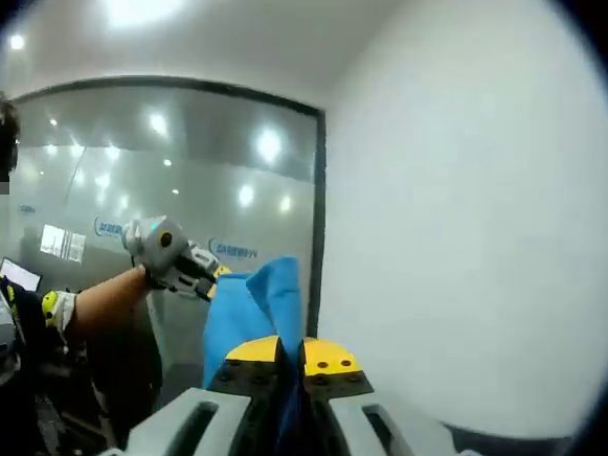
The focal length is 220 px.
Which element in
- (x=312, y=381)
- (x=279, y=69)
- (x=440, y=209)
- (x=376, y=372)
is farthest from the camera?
(x=279, y=69)

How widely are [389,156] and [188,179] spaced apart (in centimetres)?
97.5

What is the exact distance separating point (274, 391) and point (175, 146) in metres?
1.323

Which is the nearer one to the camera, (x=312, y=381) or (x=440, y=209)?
(x=312, y=381)

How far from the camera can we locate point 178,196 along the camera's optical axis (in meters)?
1.002

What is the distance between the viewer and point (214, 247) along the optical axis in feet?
3.347

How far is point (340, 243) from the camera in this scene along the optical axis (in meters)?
1.051

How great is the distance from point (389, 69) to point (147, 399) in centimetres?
207.6

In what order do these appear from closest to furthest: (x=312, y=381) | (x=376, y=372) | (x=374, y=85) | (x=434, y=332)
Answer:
(x=312, y=381)
(x=434, y=332)
(x=376, y=372)
(x=374, y=85)

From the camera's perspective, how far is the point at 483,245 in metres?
0.410

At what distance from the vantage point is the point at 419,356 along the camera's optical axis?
19.93 inches

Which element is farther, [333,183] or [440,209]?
[333,183]

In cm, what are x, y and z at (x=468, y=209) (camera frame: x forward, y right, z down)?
(46.8, 43.5, -5.2)

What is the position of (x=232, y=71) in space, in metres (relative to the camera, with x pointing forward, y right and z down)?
(1.172, -0.466, -1.069)

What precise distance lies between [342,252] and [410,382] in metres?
0.650

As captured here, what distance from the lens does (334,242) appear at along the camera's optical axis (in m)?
1.107

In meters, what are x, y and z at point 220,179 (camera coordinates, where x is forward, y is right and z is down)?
(1.110, -0.446, -0.264)

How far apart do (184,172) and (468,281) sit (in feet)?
4.230

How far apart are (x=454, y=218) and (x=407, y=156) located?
1.007 ft

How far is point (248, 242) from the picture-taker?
1.093m

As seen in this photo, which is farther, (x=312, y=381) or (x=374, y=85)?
(x=374, y=85)

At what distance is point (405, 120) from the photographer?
72.2 cm

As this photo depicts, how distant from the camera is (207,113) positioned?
116.6cm
